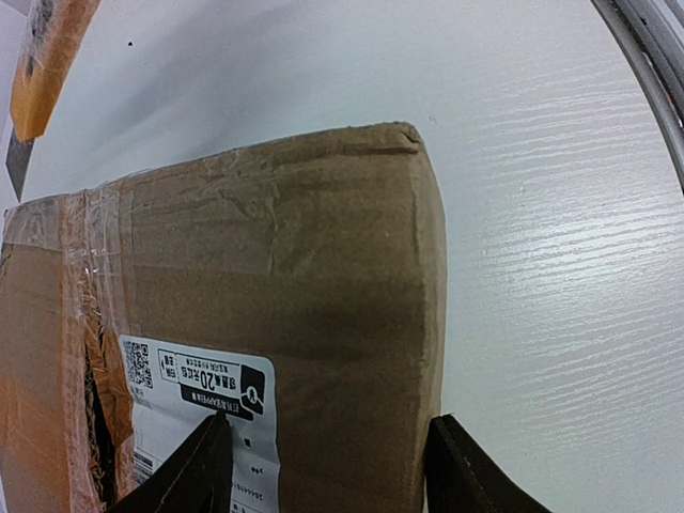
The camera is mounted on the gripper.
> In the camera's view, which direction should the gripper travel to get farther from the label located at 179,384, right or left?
right
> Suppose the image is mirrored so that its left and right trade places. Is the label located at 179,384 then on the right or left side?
right
